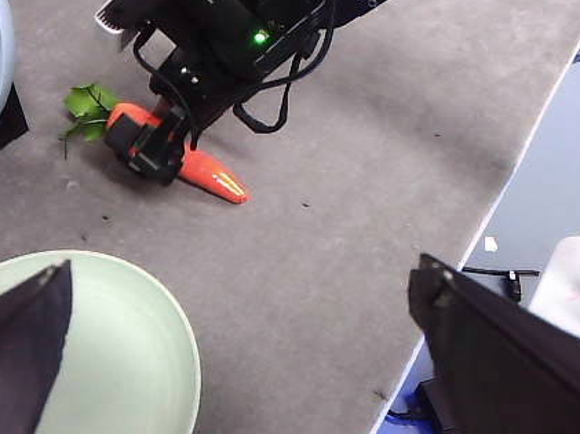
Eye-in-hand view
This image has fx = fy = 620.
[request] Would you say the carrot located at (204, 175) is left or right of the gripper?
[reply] Left
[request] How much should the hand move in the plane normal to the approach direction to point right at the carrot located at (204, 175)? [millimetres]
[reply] Left 33 mm, then down 128 mm
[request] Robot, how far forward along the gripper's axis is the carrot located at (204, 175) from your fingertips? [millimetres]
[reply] 362 mm
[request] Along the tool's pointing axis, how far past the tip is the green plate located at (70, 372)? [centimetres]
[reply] 22.5 cm
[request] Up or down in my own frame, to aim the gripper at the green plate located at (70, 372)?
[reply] Down
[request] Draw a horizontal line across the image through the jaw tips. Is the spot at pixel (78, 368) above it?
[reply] No
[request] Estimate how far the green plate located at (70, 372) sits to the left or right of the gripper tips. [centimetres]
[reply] Left 11.5 cm
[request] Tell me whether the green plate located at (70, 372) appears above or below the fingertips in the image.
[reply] Below
